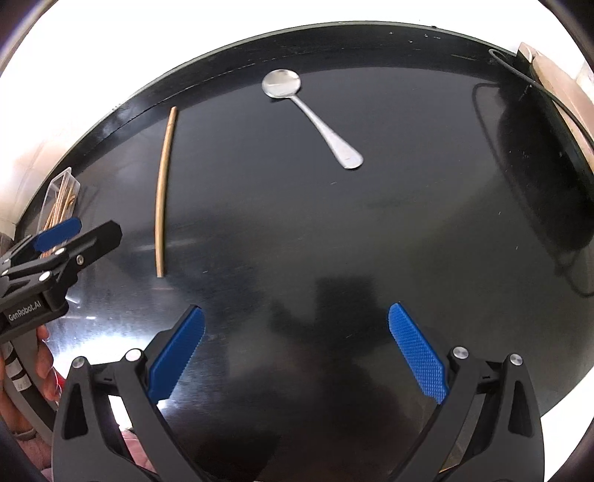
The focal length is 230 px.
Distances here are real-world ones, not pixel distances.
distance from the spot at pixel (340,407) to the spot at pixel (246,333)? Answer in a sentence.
In the real scene, the spot at pixel (340,407) and the spot at pixel (246,333) are separated by 9.2 cm, point to point.
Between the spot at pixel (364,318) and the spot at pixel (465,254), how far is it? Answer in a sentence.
The estimated distance from the spot at pixel (364,318) to the spot at pixel (465,254) is 9.2 cm.
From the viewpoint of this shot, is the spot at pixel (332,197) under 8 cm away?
No
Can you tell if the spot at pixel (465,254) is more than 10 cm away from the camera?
Yes
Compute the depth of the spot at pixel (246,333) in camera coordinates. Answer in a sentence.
The range from the camera to the spot at pixel (246,333) is 16.1 cm.
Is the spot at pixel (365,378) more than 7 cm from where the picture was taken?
Yes
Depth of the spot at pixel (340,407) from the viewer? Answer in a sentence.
The spot at pixel (340,407) lies at roughly 13.8 cm from the camera.
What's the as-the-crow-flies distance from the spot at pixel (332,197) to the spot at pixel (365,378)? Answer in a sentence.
Measured in 3D, the distance from the spot at pixel (332,197) to the spot at pixel (365,378) is 13.7 cm.
